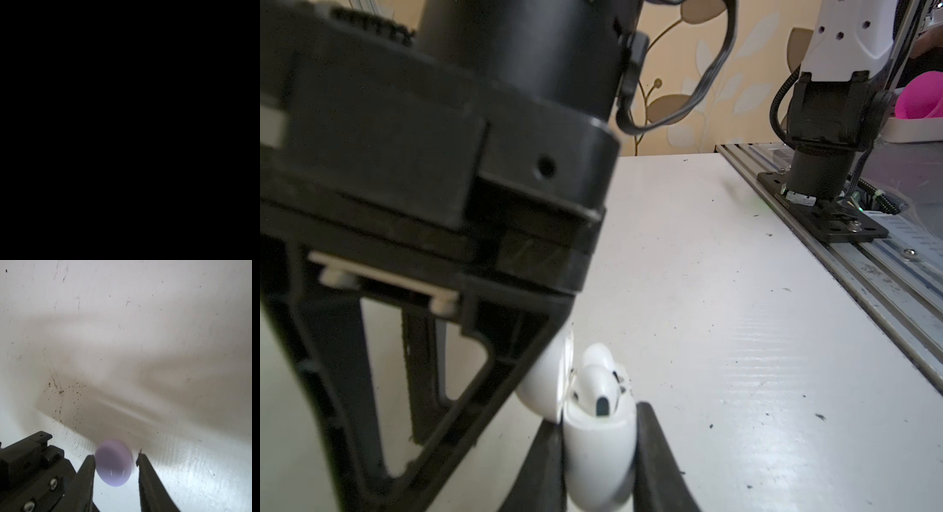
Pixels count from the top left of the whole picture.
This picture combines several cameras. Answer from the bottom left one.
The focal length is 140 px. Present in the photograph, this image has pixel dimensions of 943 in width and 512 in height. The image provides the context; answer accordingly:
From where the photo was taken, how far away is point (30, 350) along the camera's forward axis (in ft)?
0.855

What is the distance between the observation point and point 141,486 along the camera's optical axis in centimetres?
6.7

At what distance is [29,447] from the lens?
113 millimetres

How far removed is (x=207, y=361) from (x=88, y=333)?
14.8 centimetres

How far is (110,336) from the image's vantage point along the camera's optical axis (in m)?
0.180

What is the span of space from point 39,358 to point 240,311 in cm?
28.5

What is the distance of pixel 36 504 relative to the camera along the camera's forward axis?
0.318 ft

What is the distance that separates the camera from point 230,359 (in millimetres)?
128

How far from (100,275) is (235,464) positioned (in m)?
0.245

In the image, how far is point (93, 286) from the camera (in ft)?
0.620

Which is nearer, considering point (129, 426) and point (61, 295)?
point (129, 426)

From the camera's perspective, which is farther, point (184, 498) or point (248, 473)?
point (184, 498)

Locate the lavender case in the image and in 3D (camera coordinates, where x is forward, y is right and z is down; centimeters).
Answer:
(113, 463), at (16.2, -1.5, 8.2)

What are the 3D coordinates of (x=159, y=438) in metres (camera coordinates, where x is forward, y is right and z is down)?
(0.158, 0.036, 0.053)

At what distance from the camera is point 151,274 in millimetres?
154

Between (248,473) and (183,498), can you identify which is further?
(183,498)

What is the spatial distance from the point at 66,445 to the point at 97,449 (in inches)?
3.27

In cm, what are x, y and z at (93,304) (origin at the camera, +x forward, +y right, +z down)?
(19.0, -4.4, -10.6)
